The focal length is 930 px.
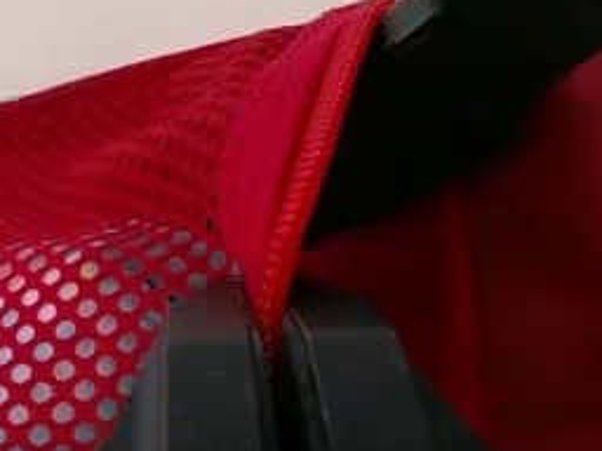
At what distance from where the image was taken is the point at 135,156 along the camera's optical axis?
0.152m

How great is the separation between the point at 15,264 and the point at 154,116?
48 millimetres

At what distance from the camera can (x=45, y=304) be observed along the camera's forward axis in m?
0.124

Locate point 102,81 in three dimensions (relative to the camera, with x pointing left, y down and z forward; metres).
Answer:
(0.040, -0.029, 0.184)

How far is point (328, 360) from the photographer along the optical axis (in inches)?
2.83

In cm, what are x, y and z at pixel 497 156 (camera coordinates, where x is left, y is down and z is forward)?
(-3.0, -1.1, 15.0)

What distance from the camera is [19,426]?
0.371 ft

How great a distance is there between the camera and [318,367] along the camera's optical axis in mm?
71

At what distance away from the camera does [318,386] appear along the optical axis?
7.0cm

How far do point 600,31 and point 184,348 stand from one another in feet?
0.286

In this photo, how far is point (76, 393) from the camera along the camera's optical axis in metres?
0.114

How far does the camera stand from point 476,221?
14.7 centimetres

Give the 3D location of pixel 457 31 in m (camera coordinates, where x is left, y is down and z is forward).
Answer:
(-0.021, -0.026, 0.130)

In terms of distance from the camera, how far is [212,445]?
6.4 centimetres
